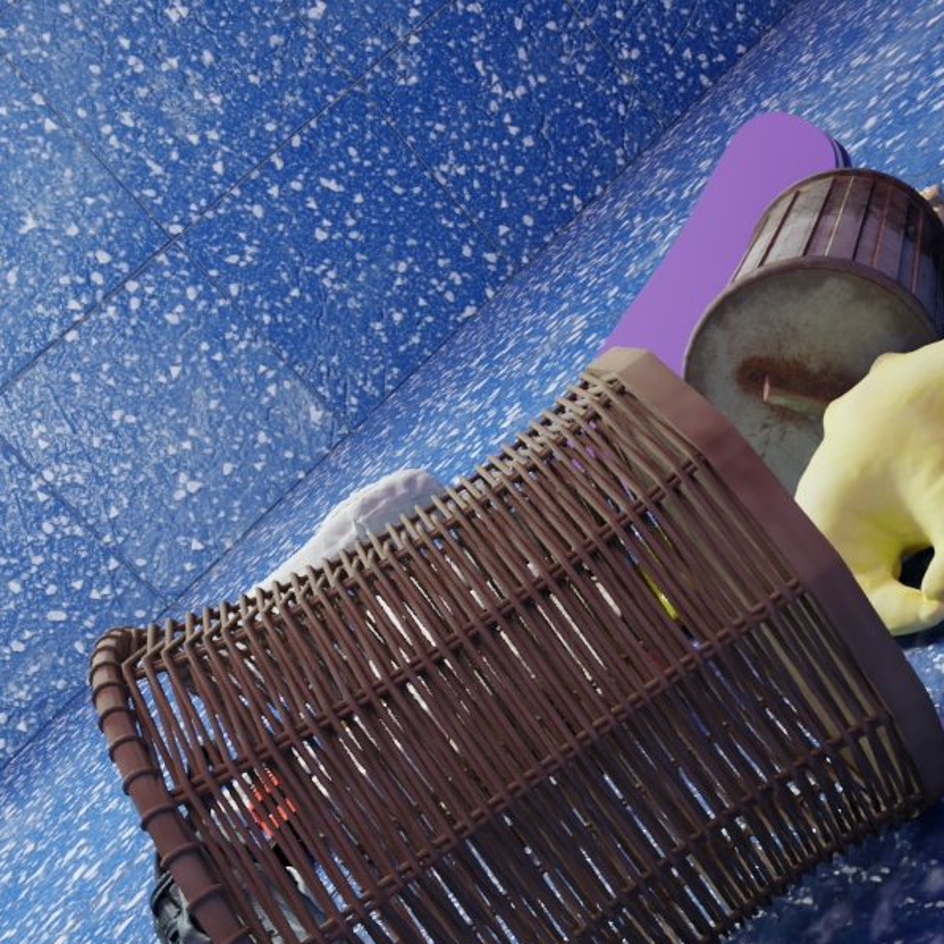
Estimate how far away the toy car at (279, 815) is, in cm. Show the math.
Edge pixels: (265, 770), (312, 862)
Actual size across the line of sight ~ 6.8 cm
Size in pixels = sqrt((312 - 265)**2 + (862 - 770)**2) = 103 px
Focal length ~ 1450 px
Depth = focal length * actual size / size in pixels = 1450 * 6.8 / 103 = 95.7 cm
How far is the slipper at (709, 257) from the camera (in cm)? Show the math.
Edge pixels: (788, 115), (601, 353)
Actual size across the line of sight ~ 20.2 cm
Size in pixels = sqrt((788 - 601)**2 + (353 - 115)**2) = 303 px
Depth = focal length * actual size / size in pixels = 1450 * 20.2 / 303 = 96.7 cm
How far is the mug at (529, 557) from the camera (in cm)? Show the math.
Edge pixels: (440, 519), (644, 576)
Actual size across the line of sight ~ 12.1 cm
Size in pixels = sqrt((644 - 440)**2 + (576 - 519)**2) = 212 px
Depth = focal length * actual size / size in pixels = 1450 * 12.1 / 212 = 82.8 cm
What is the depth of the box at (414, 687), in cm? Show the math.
Edge pixels: (371, 548), (420, 826)
Actual size across the line of sight ~ 17.1 cm
Size in pixels = sqrt((420 - 371)**2 + (826 - 548)**2) = 282 px
Depth = focal length * actual size / size in pixels = 1450 * 17.1 / 282 = 87.9 cm
